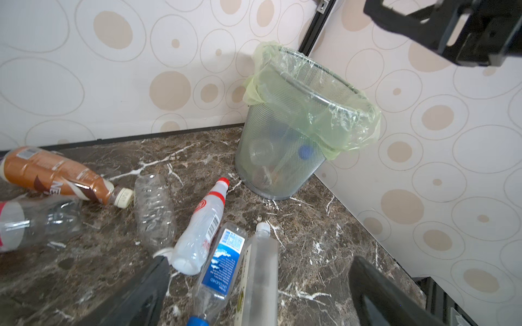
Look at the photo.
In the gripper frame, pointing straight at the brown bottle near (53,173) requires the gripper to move down.
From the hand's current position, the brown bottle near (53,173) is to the left.
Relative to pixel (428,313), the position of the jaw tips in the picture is higher.
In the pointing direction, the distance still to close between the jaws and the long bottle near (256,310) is 9 centimeters.
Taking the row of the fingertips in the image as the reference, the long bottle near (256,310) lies below it.
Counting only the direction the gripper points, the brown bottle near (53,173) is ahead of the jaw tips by 19 centimeters.
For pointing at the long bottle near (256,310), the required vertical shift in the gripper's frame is down.
